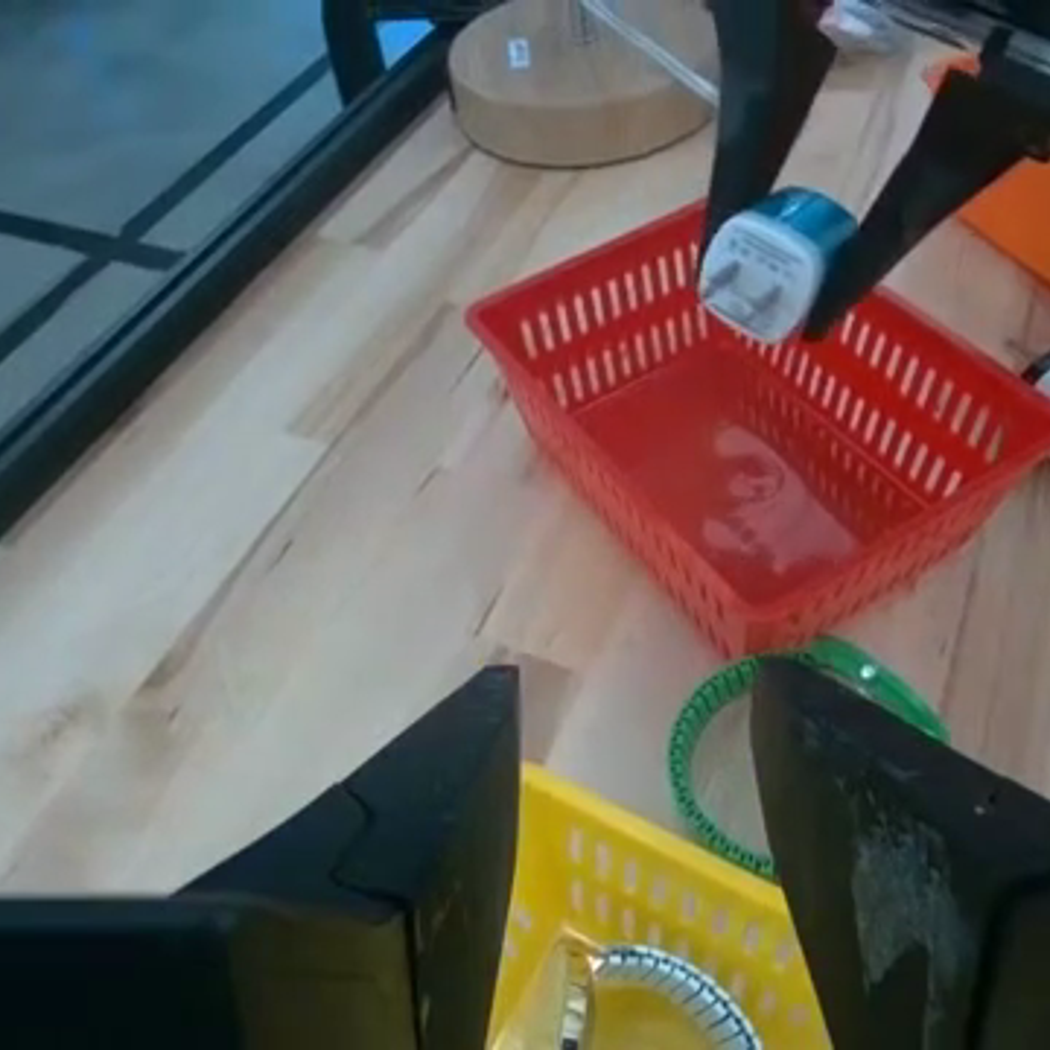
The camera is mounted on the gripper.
depth to the green watch at <716, 765>	26.3 centimetres
the charger at <780, 258> width	3.0 centimetres
